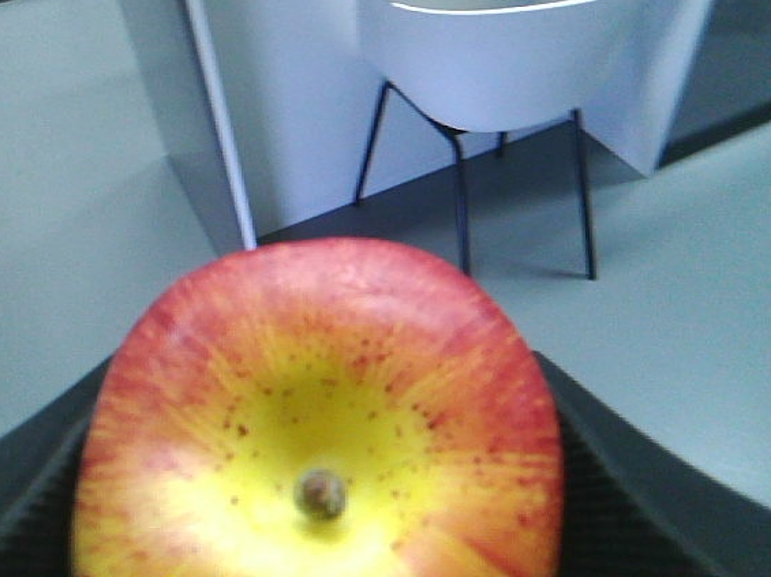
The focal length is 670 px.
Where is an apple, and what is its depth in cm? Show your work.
Location: (322, 413)
Opposite edges: (96, 407), (554, 407)
Apparent size = 554 − 96 = 458 px
True size ≈ 6.2 cm
Distance = focal length × true size ÷ apparent size = 670 × 6.2 ÷ 458 = 9.1 cm
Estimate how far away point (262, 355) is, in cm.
9.2
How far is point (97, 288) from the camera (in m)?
1.707
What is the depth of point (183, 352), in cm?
9.2
